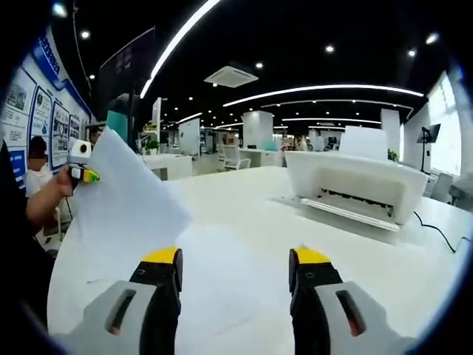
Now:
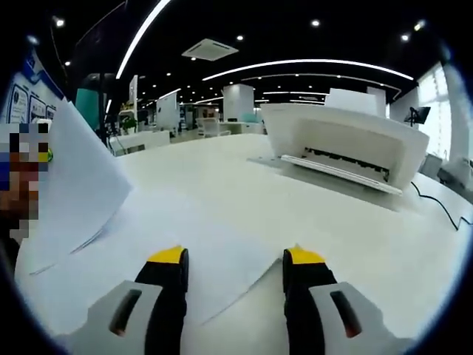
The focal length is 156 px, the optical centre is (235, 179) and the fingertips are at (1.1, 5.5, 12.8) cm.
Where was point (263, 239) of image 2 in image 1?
[283, 268]
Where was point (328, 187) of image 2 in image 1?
[339, 226]
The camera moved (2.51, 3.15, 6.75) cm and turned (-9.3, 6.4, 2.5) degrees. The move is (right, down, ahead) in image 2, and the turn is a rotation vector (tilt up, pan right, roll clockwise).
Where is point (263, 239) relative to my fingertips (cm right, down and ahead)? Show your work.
Match in image 1: (283, 268)
Lens distortion: too large to triangulate
Depth by eye ≈ 14.1 cm
Right of the camera ≈ 2.7 cm
Down from the camera ≈ 5.7 cm
Offset = (right, down, depth) − fingertips = (2.7, 5.7, 14.1) − (1.1, 5.5, 12.8) = (1.6, 0.2, 1.3) cm
Between the fingers? maybe
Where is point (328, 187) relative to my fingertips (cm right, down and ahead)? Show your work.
Match in image 1: (339, 226)
Lens distortion: too large to triangulate
Depth by eye ≈ 24.8 cm
Right of the camera ≈ 16.9 cm
Down from the camera ≈ 1.4 cm
Offset = (right, down, depth) − fingertips = (16.9, 1.4, 24.8) − (1.1, 5.5, 12.8) = (15.8, -4.1, 12.0) cm
Between the fingers? no
